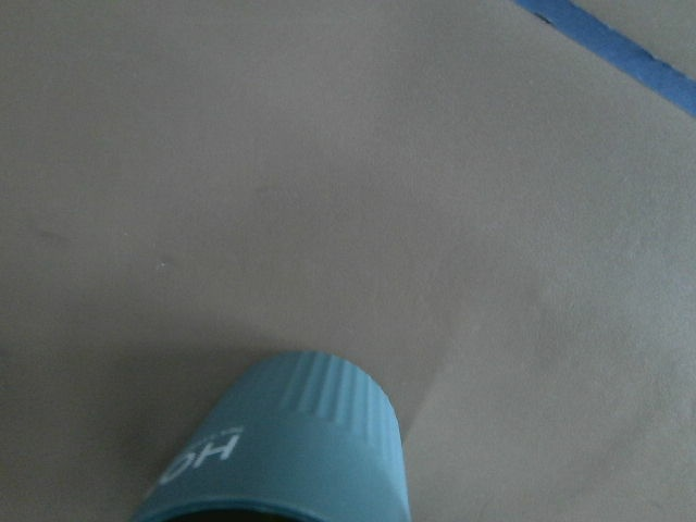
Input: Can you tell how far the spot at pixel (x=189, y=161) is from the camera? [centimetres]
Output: 19.6cm.
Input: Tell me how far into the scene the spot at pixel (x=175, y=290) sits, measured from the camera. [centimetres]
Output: 20.5cm.
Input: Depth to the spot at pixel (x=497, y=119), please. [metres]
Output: 0.187m.
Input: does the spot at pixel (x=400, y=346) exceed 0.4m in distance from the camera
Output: No.
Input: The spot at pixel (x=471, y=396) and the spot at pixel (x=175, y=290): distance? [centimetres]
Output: 12.9cm.
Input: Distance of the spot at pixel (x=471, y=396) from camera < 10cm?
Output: No.
